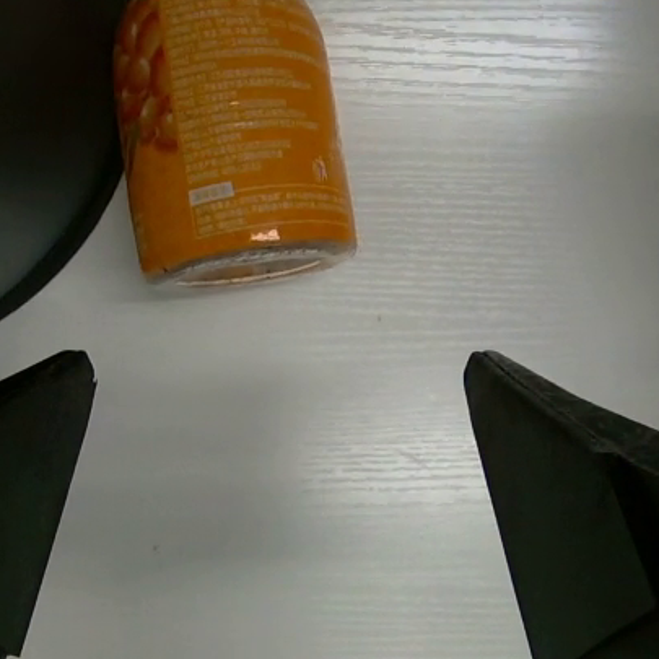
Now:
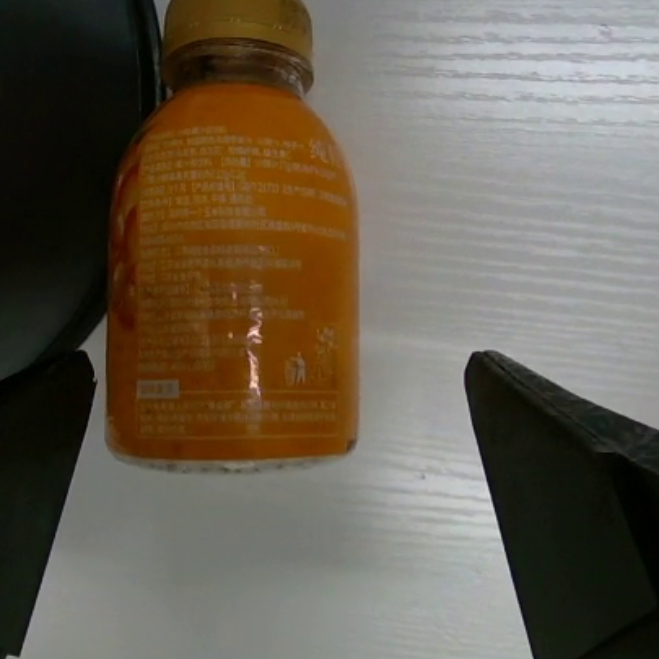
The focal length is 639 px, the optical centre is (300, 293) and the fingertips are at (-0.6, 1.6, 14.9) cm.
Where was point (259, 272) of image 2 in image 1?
[283, 90]
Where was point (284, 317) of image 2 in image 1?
[305, 127]
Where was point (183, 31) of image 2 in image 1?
out of view
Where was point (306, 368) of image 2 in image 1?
[326, 169]
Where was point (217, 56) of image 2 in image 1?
out of view
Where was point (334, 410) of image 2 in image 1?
[345, 207]
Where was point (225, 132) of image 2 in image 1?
out of view
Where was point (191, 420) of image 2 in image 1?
[247, 212]
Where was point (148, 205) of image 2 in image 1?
[176, 42]
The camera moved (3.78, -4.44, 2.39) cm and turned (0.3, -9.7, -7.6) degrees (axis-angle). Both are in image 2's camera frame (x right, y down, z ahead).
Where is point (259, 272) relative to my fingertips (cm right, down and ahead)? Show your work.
In image 1: (283, 90)
Lens distortion: small
Without the rotation = (283, 90) rotated by (-0.3, 9.7, 7.6) degrees = (419, 98)
Shift in y = 98 − 272 = -174 px
Pixels from centre = 98 − 293 = -195 px
Depth = (focal length × move down − pixels from centre × move ahead) / shift = (639 × (-4.44) − (-195) × 2.39) / (-174) = (-2837.16 − (-466.05)) / (-174) = -2371.11 / (-174) = 13.6 cm
Right of the camera = (x − centre x) × depth / focal length = (259 − 300) × 13.6 / 639 = -0.9 cm
Down from the camera = (y − centre y) × depth / focal length = (272 − 293) × 13.6 / 639 = -0.4 cm
From the fingertips = (right, down, depth) − fingertips = (-0.9, -0.4, 13.6) − (-0.6, 1.6, 14.9) = (-0.3, -2.0, -1.3) cm
Would closing now pinch that exact spot? no
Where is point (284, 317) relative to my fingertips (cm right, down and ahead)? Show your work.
In image 1: (305, 127)
Lens distortion: small
Without the rotation = (305, 127) rotated by (-0.3, 9.7, 7.6) degrees = (436, 137)
Shift in y = 137 − 317 = -180 px
Pixels from centre = 137 − 293 = -156 px
Depth = (focal length × move down − pixels from centre × move ahead) / shift = (639 × (-4.44) − (-156) × 2.39) / (-180) = (-2837.16 − (-372.84)) / (-180) = -2464.32 / (-180) = 13.7 cm
Right of the camera = (x − centre x) × depth / focal length = (284 − 300) × 13.7 / 639 = -0.3 cm
Down from the camera = (y − centre y) × depth / focal length = (317 − 293) × 13.7 / 639 = 0.5 cm
From the fingertips = (right, down, depth) − fingertips = (-0.3, 0.5, 13.7) − (-0.6, 1.6, 14.9) = (0.3, -1.1, -1.2) cm
Would closing now pinch that exact spot? maybe
